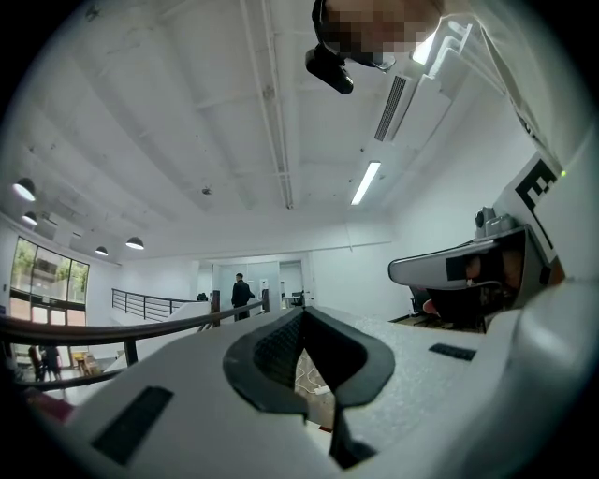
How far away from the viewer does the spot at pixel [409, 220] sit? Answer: About 237.5cm.
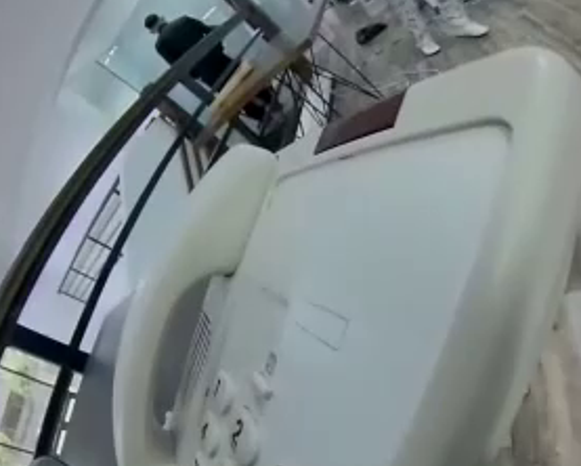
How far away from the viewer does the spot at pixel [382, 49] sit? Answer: About 214.2cm.
